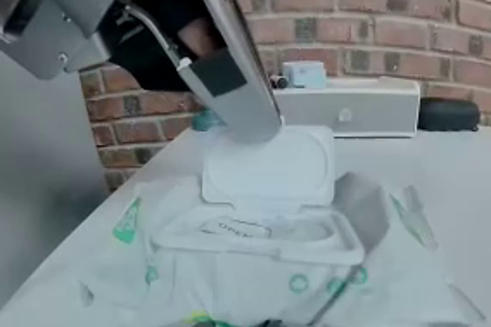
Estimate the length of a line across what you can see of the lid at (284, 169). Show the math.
True span: about 8.3 cm
Edges: (203, 169), (334, 169)
Apparent span = 334 - 203 = 131 px
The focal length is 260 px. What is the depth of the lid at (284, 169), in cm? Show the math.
Distance = focal length * true span / apparent span = 260 * 8.3 / 131 = 16.5 cm
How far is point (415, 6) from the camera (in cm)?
36.5
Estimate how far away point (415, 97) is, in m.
0.326
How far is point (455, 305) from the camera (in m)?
0.085
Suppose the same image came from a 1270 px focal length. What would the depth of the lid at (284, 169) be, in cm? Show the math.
Distance = focal length * true span / apparent span = 1270 * 8.3 / 131 = 80.5 cm
